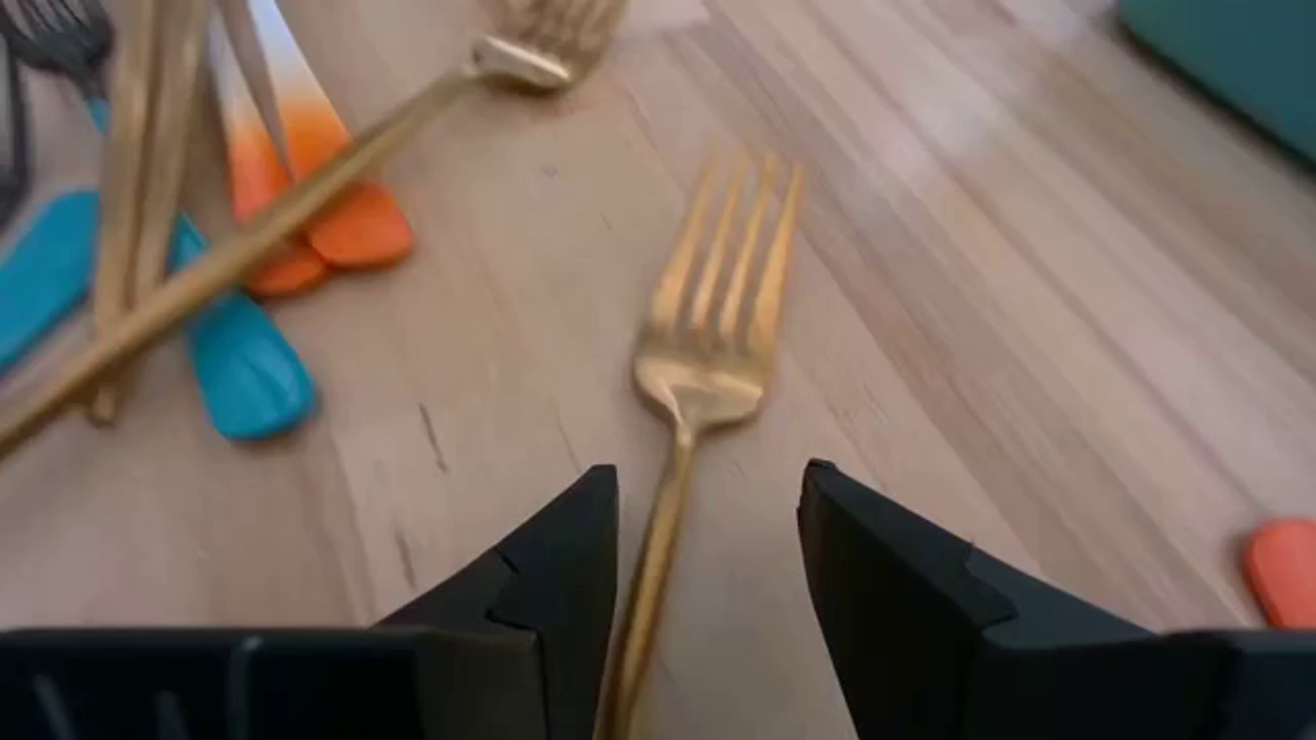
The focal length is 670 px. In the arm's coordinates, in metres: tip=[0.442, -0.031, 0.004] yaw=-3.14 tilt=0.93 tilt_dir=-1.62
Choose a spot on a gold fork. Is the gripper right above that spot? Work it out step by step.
Gold fork: at (700, 391)
Going straight down, the gripper lands at: (708, 516)
Error right in the image ≈ -0.001 m
Error up in the image ≈ 0.025 m
Image right, in the arm's axes = (cos(yaw), sin(yaw)) = (cos(-3.14), sin(-3.14)) = (-1.000, -0.002)
Image up, in the arm's axes = (-sin(yaw), cos(yaw)) = (0.002, -1.000)
Move = error right × image right + error up × image up = -0.001 × (-1.000, -0.002) + 0.025 × (0.002, -1.000) = (0.001, -0.025) m
New position = tip + move = (0.442, -0.031) + (0.001, -0.025) = (0.443, -0.056) m
Length of the move = √(0.001² + (-0.025)²) = 0.025 m
Lined up (within 0.02 m)? 0.025 ≥ 0.02, so no
